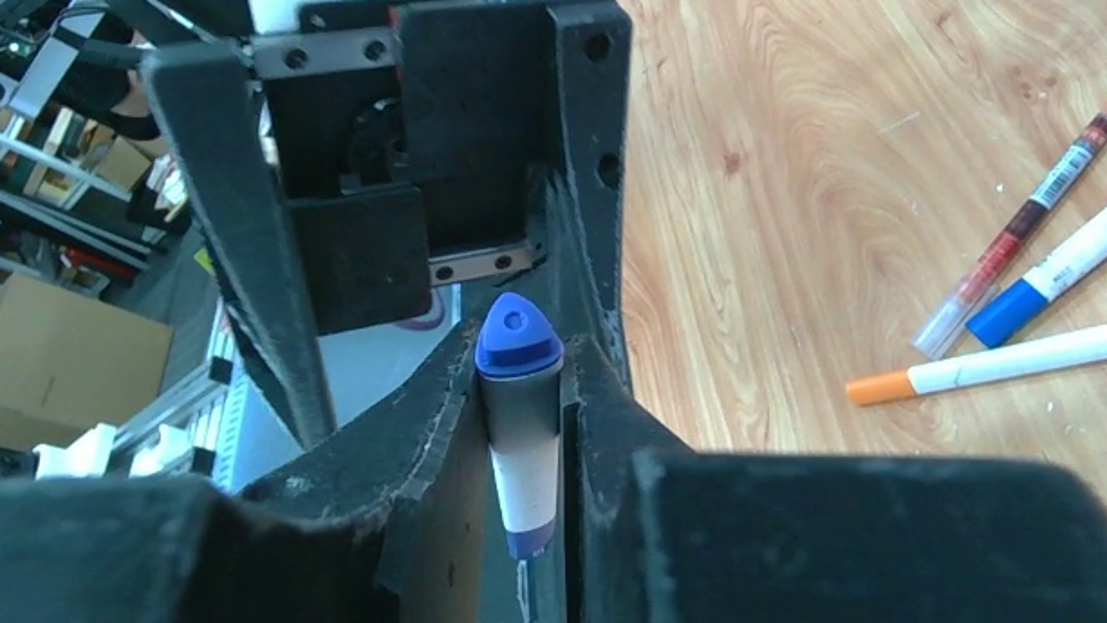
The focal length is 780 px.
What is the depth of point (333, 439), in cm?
8.9
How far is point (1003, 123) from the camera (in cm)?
37.7
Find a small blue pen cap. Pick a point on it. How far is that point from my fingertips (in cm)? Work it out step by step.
Where the fingertips would meet: at (526, 344), depth: about 14.9 cm
Small blue pen cap: at (1019, 304), depth: about 32.4 cm
Ahead = object depth - fingertip depth = 32.4 - 14.9 = 17.5 cm
Right of the fingertips: about 20.1 cm
Down from the fingertips: about 0.5 cm
Distance = sqrt(ahead^2 + right^2 + down^2) = sqrt(17.5^2 + 20.1^2 + 0.5^2) = 26.7 cm
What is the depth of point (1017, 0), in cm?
40.0
